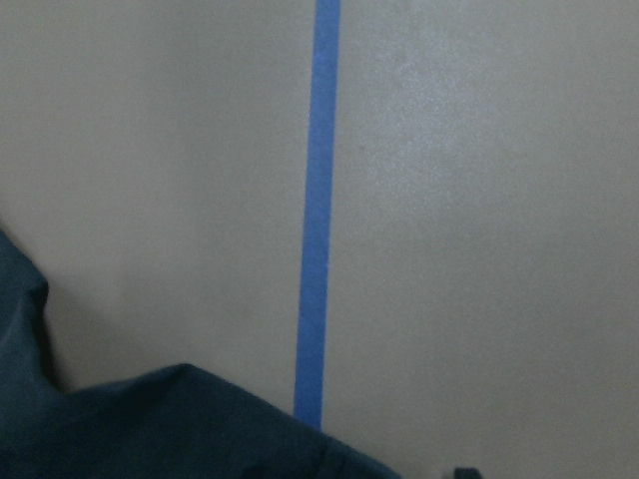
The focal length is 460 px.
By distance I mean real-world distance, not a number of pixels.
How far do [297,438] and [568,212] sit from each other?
0.416ft

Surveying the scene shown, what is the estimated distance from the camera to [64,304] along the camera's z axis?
0.175m

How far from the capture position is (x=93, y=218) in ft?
0.591

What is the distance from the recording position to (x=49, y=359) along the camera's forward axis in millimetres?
172

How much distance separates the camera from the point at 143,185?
0.595 ft

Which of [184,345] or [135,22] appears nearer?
[184,345]

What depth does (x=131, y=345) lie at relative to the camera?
170 millimetres

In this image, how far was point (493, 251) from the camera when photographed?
168mm

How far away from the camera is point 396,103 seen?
181 millimetres

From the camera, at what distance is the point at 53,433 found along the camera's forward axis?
0.527 feet

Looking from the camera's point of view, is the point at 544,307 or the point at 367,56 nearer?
the point at 544,307

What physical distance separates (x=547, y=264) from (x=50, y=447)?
0.616ft

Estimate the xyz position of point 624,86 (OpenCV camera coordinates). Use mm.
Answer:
(117, -58, 176)

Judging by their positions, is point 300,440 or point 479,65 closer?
point 300,440

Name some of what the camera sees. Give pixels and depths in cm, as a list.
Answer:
- sleeve cloth [149, 429]: 16.3 cm

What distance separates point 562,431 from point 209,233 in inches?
5.64

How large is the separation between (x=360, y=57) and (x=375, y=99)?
0.019m

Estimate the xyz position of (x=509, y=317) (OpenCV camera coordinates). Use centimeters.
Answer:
(6.7, 2.8, 16.4)
